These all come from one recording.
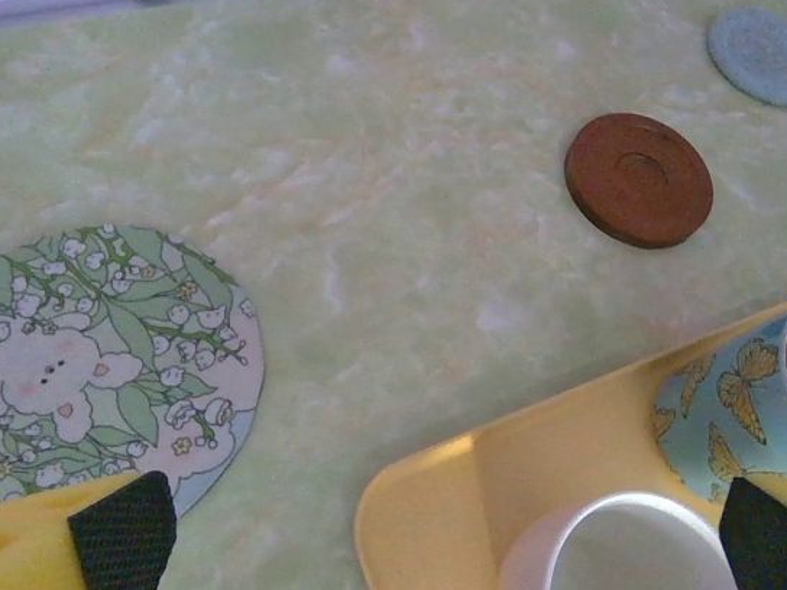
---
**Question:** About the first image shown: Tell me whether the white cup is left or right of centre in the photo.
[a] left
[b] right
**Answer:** [b] right

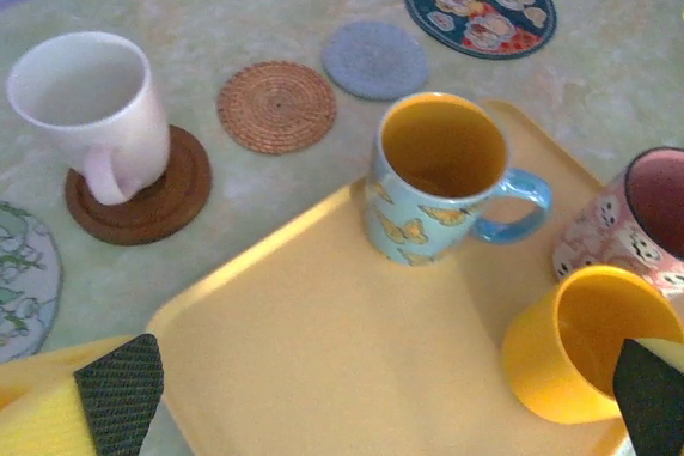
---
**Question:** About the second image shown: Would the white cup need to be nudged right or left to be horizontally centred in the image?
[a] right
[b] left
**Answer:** [a] right

